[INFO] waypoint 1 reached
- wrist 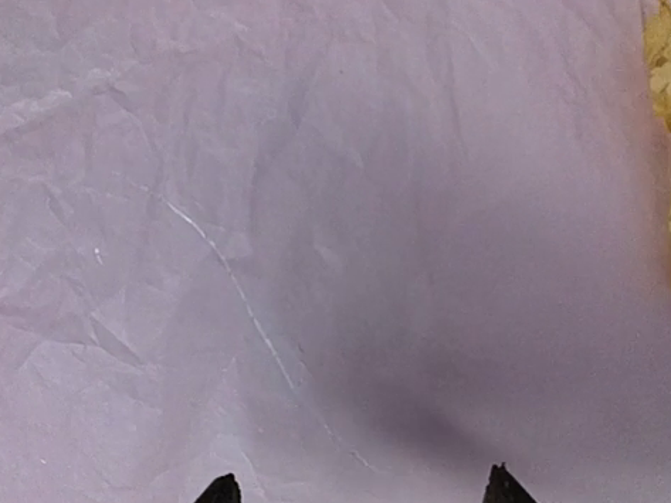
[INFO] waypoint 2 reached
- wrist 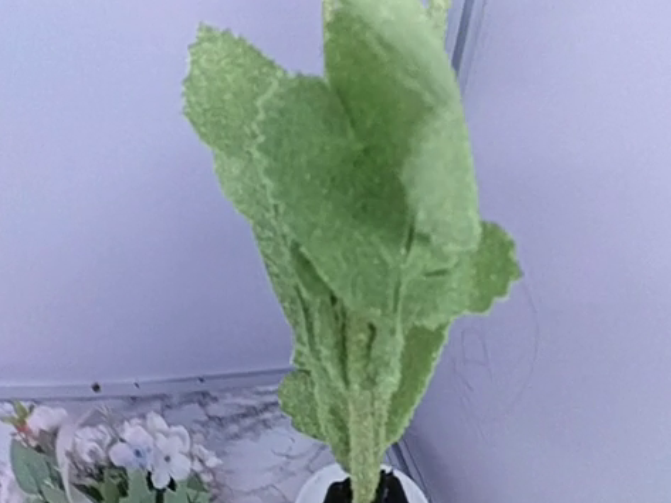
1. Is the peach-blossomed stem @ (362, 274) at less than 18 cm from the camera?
Yep.
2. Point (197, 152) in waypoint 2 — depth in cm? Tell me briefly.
40.8 cm or so.
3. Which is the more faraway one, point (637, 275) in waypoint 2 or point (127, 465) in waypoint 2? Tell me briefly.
Point (127, 465) in waypoint 2 is farther.
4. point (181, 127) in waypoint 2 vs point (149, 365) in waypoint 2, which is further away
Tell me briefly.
point (149, 365) in waypoint 2
